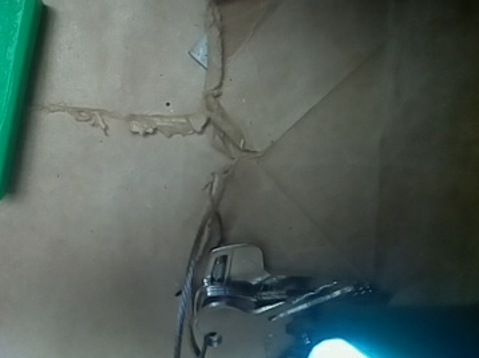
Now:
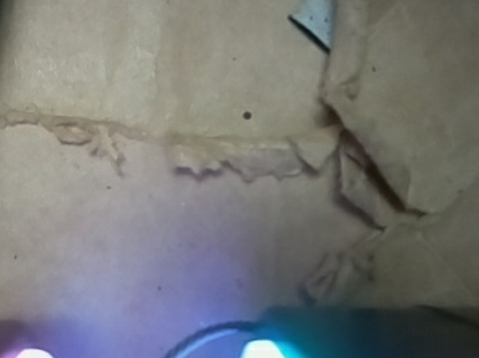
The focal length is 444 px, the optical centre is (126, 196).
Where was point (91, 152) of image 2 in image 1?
[92, 125]
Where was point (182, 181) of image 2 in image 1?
[136, 137]
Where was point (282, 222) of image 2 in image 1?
[185, 156]
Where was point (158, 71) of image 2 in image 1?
[123, 83]
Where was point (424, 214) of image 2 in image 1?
[255, 152]
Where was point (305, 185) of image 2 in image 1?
[196, 138]
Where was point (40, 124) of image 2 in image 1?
[66, 111]
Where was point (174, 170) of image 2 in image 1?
[132, 132]
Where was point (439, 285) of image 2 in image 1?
[263, 186]
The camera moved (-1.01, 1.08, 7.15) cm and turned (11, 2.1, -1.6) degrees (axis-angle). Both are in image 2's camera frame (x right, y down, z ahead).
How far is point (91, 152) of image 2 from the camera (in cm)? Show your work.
Same point in image 1: (92, 125)
Lens distortion: small
Without the rotation = (92, 125) rotated by (-11, -2.1, 1.6) degrees = (77, 210)
Parallax in y = 210 - 152 = 58 px
Pixels from centre = 210 - 196 = 14 px
Depth = (focal length * move down - pixels from centre * move ahead) / parallax = (444 * 1.08 - 14 * 7.15) / 58 = (479.52 - 100.1) / 58 = 379.42 / 58 = 6.5 cm
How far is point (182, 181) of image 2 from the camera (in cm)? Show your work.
Same point in image 1: (136, 137)
Lens distortion: small
Without the rotation = (136, 137) rotated by (-11, -2.1, 1.6) degrees = (120, 223)
Parallax in x = 120 - 182 = -62 px
Pixels from centre = 120 - 126 = -6 px
Depth = (focal length * move right - pixels from centre * move ahead) / parallax = (444 * (-1.01) - (-6) * 7.15) / (-62) = (-448.44 - (-42.9)) / (-62) = -405.54 / (-62) = 6.5 cm
